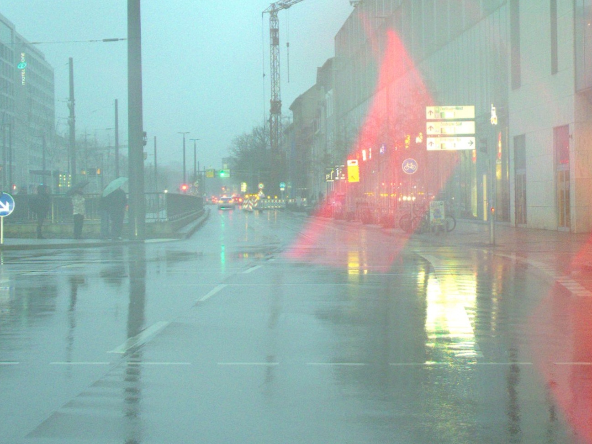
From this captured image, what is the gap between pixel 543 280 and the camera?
2219 inches

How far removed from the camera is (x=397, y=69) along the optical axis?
5670cm

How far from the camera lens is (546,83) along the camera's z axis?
5749 cm

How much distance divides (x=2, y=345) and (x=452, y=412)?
21927 mm

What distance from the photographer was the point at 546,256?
5635 cm

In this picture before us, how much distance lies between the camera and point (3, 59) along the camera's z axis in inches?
1547

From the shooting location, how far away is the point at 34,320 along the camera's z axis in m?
39.5

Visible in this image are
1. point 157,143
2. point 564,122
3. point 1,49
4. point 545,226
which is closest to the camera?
point 1,49

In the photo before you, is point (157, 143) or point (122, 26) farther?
point (157, 143)

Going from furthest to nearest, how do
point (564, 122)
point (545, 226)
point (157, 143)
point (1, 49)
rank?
point (545, 226) > point (564, 122) > point (157, 143) > point (1, 49)

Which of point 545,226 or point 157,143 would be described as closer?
point 157,143

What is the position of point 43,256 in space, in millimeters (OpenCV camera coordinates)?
(-6377, 862, 39679)

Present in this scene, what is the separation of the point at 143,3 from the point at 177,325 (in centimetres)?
3018

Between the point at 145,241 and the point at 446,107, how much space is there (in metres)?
17.5

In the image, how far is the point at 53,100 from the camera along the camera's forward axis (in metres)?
39.5

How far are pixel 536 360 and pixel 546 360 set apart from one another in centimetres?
36

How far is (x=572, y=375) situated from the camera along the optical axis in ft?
183

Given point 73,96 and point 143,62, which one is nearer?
point 73,96

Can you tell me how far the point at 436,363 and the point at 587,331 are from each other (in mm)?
7428

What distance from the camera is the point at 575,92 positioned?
172 ft

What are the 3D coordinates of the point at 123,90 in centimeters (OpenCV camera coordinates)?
(-439, -333, 3991)

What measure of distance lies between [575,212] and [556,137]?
3230 millimetres

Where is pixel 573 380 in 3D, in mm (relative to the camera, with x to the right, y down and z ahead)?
(9921, 5640, 55925)
